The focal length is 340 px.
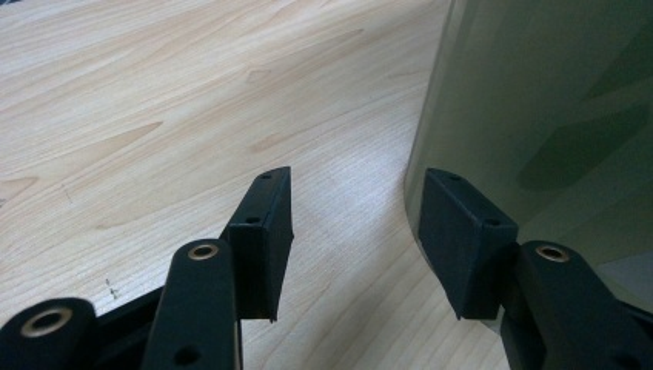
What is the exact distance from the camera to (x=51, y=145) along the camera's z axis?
0.650 feet

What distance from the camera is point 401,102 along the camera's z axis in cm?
23.2

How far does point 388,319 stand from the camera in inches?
6.06

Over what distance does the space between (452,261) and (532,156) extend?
0.159 ft

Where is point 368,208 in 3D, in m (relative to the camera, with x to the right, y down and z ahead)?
(0.023, 0.013, 0.185)

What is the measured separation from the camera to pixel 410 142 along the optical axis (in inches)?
8.36

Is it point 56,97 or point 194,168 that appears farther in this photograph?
point 56,97

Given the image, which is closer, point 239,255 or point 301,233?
point 239,255

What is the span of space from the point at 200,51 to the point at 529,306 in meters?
0.26

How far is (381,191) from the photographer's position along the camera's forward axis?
0.19 metres

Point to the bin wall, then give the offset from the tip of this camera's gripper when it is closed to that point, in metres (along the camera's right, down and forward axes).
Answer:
[555,99], offset (0.054, -0.031, -0.022)

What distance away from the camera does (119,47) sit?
25.1 cm

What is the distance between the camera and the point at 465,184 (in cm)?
9.4

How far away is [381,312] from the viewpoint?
0.15 meters

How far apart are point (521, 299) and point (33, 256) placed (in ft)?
0.68

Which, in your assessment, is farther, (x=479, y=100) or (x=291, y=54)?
(x=291, y=54)

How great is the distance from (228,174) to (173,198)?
3.2 cm

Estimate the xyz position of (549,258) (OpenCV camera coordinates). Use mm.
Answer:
(46, 15, 68)
